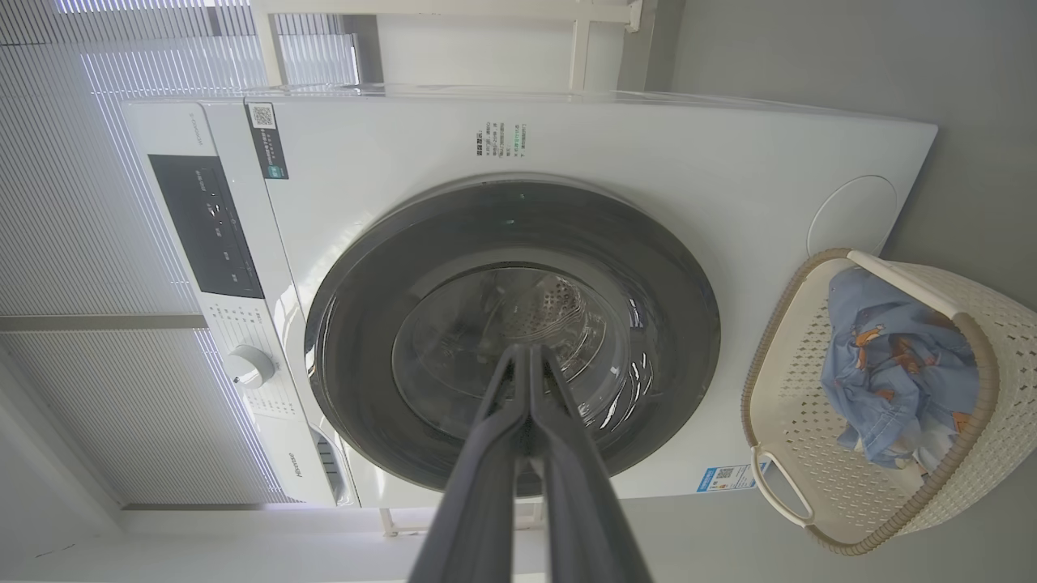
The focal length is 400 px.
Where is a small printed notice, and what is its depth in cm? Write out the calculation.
Location: (498, 136)
Endpoints: (475, 140), (526, 140)
Size in pixels = 526 - 475 = 51 px
Physical size ≈ 4.5 cm
Depth = focal length · physical size / size in pixels = 400 · 4.5 / 51 = 35.3 cm
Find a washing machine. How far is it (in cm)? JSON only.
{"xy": [430, 225], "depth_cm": 33.8}
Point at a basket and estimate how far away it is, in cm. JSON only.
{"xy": [869, 503], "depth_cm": 40.5}
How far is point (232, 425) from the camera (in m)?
1.55
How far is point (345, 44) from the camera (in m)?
0.94
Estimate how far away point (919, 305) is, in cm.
31.5
